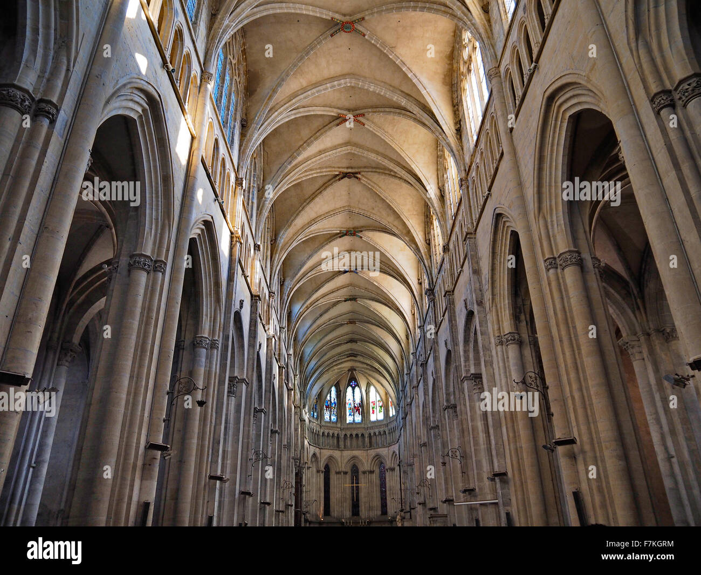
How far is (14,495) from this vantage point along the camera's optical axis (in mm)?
15719

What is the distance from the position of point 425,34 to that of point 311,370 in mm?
34744

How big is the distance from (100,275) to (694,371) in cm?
1744

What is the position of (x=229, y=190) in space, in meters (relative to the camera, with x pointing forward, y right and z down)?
(18.41, -4.33, -3.45)

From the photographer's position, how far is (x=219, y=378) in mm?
16312

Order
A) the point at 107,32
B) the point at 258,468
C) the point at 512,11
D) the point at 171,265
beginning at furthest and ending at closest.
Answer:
the point at 258,468 > the point at 512,11 > the point at 171,265 > the point at 107,32

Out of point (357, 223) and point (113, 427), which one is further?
point (357, 223)

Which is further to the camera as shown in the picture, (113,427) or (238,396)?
(238,396)

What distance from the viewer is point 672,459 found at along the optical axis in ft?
49.6

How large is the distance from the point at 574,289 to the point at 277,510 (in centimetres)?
2377

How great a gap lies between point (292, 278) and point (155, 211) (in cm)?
2174

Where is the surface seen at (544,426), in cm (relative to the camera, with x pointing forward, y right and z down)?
(1420, 534, 383)

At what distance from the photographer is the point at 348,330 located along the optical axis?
154ft

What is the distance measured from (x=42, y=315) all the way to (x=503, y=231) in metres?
12.6

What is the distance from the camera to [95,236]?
1653 centimetres

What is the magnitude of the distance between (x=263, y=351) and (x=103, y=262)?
33.8 ft

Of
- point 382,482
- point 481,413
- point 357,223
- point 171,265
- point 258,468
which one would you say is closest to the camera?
point 171,265

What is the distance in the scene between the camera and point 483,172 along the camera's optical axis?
57.3 ft

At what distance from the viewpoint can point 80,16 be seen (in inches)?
302

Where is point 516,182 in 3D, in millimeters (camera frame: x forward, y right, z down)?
(12977, 4177, -2635)

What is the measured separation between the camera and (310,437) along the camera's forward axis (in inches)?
2096

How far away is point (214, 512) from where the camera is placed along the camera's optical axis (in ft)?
46.9

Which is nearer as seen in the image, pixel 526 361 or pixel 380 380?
pixel 526 361
